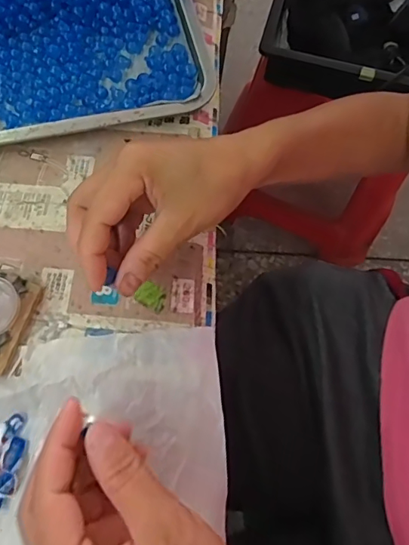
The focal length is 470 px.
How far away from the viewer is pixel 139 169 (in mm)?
271

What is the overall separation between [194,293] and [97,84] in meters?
0.200

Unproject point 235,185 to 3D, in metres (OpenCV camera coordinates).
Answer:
(0.018, -0.056, 0.290)

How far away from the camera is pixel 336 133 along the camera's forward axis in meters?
0.349

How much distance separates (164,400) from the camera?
340mm

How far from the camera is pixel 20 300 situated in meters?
0.337

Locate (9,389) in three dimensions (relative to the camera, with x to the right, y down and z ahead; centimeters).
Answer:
(-12.7, 6.9, 32.6)

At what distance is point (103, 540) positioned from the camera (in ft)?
0.899

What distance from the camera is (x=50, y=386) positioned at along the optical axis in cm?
32.9

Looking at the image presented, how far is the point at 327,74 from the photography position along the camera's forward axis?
63.5cm

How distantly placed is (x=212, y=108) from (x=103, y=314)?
0.201 m

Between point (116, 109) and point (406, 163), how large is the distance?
25.8cm

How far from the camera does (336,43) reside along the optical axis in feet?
2.303

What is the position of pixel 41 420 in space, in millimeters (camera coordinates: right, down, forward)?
(-105, 86, 327)

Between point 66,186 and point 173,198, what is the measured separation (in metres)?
0.134

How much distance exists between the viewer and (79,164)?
37.8 cm
